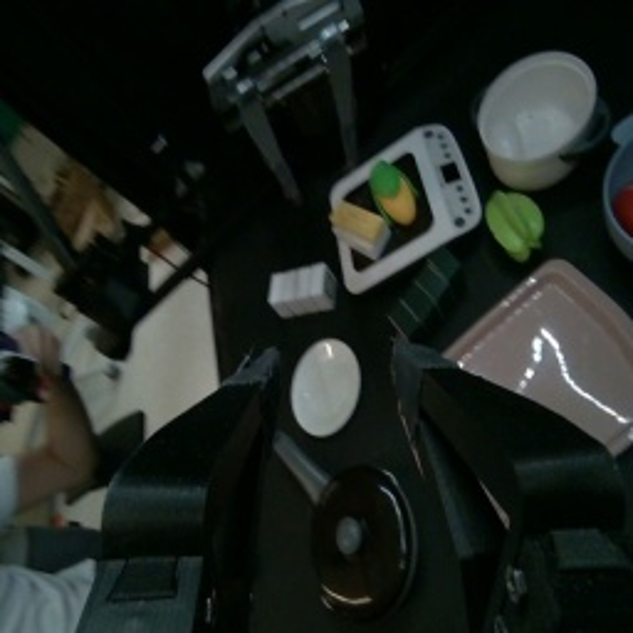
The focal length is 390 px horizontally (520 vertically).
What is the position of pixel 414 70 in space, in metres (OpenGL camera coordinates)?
(0.158, 0.301, -0.635)

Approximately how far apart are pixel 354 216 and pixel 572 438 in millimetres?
467

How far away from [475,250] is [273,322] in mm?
305

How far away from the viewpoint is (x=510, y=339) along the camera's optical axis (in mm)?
409

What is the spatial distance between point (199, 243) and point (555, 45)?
62.9 cm

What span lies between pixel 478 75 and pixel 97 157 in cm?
60.2

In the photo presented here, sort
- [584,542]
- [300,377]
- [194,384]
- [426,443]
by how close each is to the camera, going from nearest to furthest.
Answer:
1. [584,542]
2. [426,443]
3. [300,377]
4. [194,384]

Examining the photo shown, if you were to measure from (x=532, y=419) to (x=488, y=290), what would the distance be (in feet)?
1.28

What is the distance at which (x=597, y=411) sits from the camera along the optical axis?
348mm

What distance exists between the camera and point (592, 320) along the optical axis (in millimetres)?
375

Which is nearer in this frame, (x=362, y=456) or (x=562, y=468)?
(x=562, y=468)

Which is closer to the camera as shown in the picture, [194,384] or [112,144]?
[112,144]

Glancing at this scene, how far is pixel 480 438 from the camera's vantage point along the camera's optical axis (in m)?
0.08

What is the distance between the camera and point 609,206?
0.36 m

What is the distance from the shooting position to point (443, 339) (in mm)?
449

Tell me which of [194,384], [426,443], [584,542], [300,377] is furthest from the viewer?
[194,384]

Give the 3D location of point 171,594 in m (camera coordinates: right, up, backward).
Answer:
(-0.025, -0.036, -0.067)

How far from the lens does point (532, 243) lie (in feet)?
1.36

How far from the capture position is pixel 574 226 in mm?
420

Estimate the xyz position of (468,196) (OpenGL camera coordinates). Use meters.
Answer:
(0.185, 0.109, -0.478)

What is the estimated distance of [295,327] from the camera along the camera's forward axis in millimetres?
582

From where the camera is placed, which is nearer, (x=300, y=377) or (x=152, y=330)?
(x=300, y=377)

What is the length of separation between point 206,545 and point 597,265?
0.45 metres
